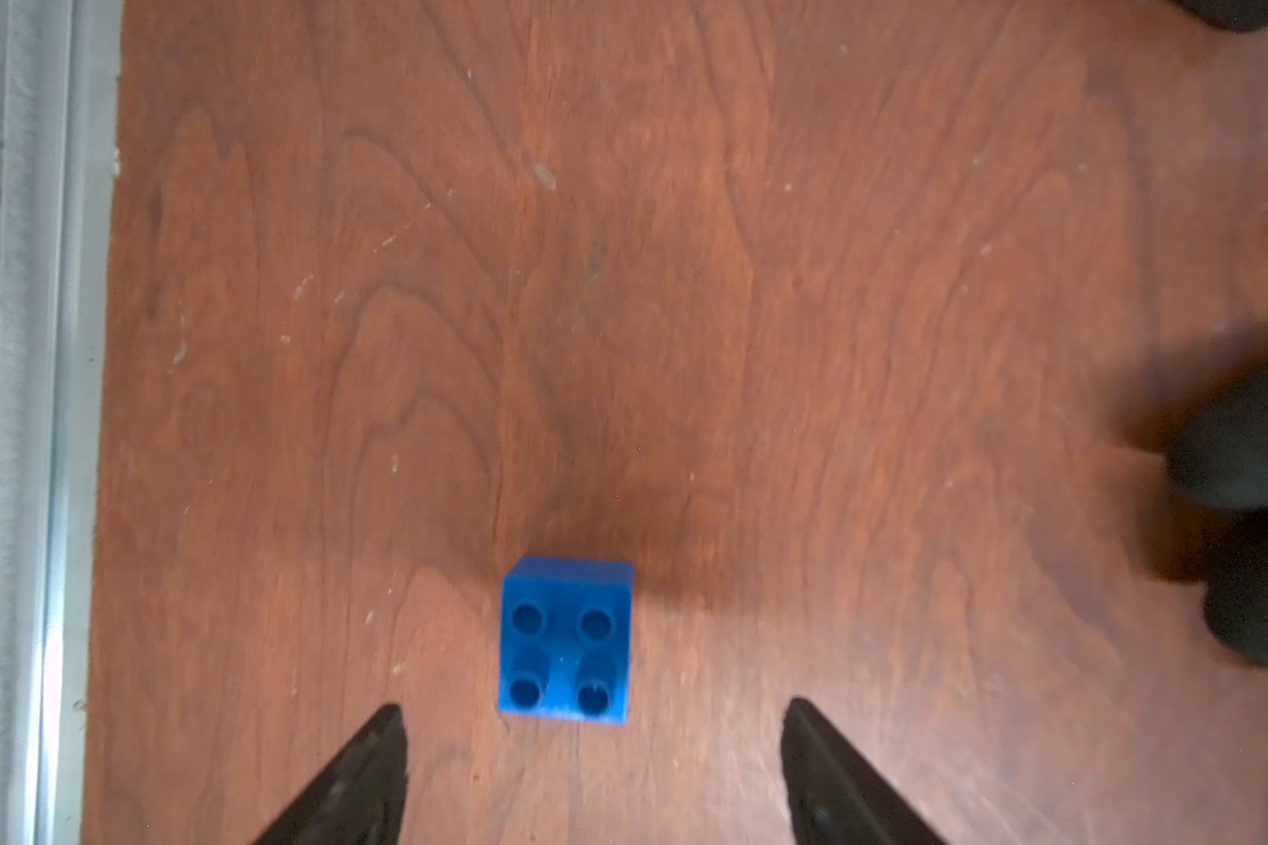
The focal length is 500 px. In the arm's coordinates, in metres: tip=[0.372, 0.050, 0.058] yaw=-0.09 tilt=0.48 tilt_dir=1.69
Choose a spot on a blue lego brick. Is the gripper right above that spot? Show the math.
Blue lego brick: pixel (565, 639)
Where the gripper would land: (609, 664)
Gap right in the image ≈ -0.010 m
Gap up in the image ≈ 0.005 m
Image right, in the arm's axes = (cos(yaw), sin(yaw)) = (cos(-0.09), sin(-0.09)) = (0.996, -0.090)
Image up, in the arm's axes = (-sin(yaw), cos(yaw)) = (0.090, 0.996)
Move = gap right × image right + gap up × image up = -0.010 × (0.996, -0.090) + 0.005 × (0.090, 0.996) = (-0.010, 0.006) m
New position = tip + move = (0.372, 0.050) + (-0.010, 0.006) = (0.362, 0.056) m
Distance to move = √((-0.010)² + 0.006²) = 0.012 m
Lined up (within 0.02 m)? 0.012 < 0.02, so yes
